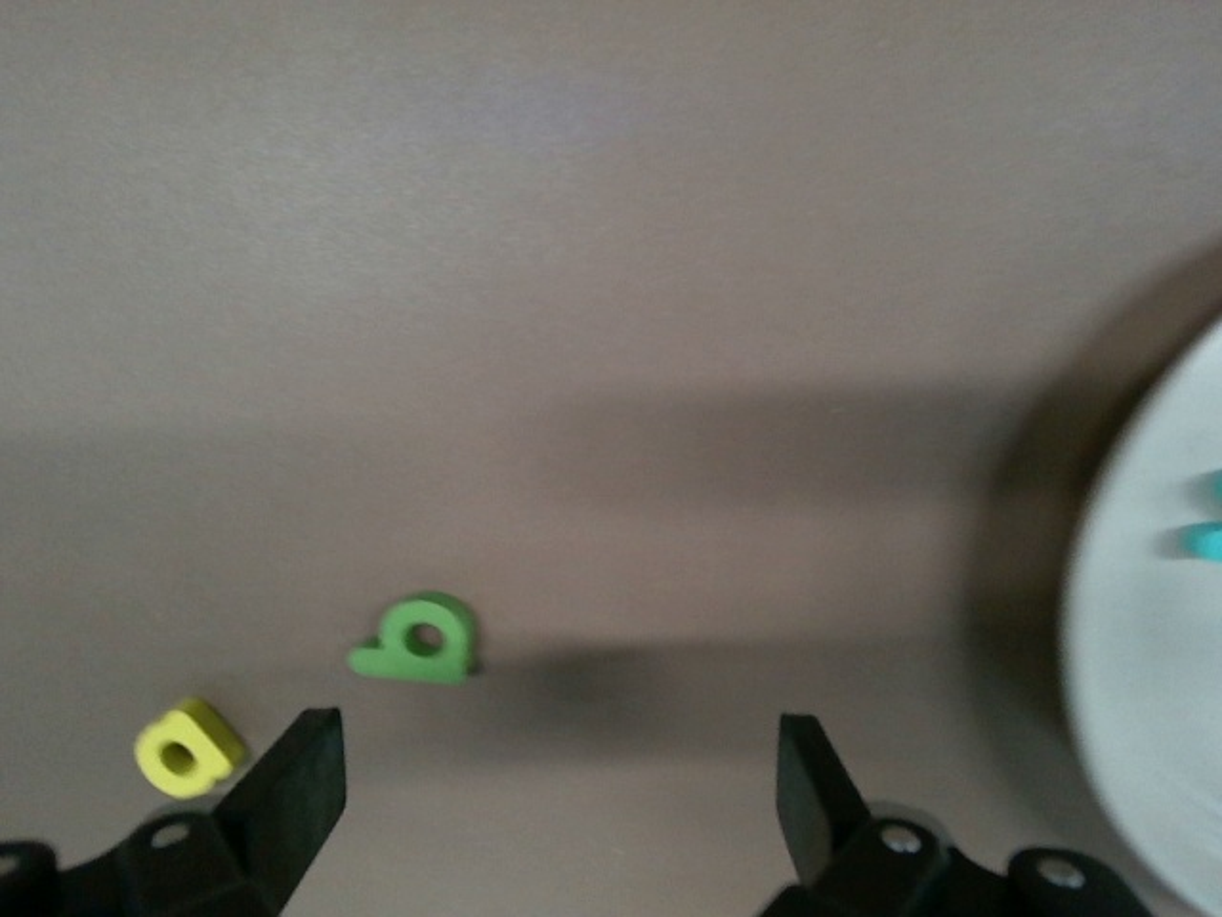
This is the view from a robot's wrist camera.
The span of the yellow round-bowled letter at (189, 747) from edge to edge is 27 millimetres.
The camera's distance to the olive-green letter at (422, 640) comes out to 207 millimetres.
